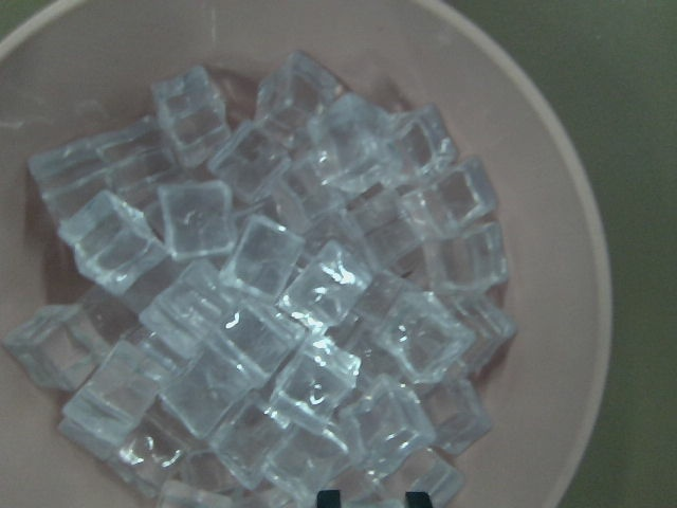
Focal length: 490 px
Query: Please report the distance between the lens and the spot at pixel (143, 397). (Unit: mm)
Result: Depth: 166 mm.
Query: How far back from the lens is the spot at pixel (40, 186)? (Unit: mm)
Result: The depth is 156 mm.
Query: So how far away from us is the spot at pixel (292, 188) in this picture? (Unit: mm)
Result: I'd estimate 167 mm.
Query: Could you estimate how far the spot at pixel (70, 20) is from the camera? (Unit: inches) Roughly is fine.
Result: About 5 in.
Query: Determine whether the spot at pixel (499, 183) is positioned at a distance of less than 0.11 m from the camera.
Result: No.
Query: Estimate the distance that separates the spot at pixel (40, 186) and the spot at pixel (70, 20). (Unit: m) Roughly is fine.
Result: I'd say 0.05 m.
